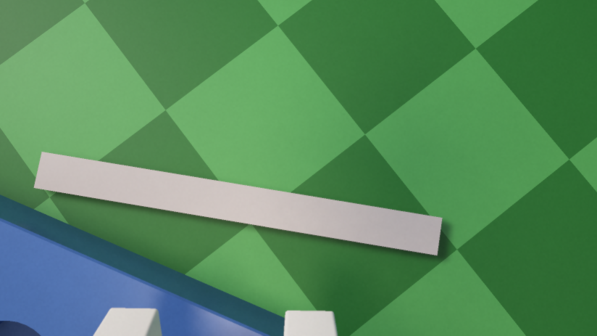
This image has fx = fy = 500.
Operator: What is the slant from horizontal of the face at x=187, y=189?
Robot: About 0 degrees
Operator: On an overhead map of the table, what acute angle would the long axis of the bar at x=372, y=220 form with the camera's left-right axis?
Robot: About 9 degrees
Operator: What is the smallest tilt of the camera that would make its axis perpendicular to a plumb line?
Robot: About 84 degrees
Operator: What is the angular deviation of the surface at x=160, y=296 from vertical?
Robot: About 90 degrees
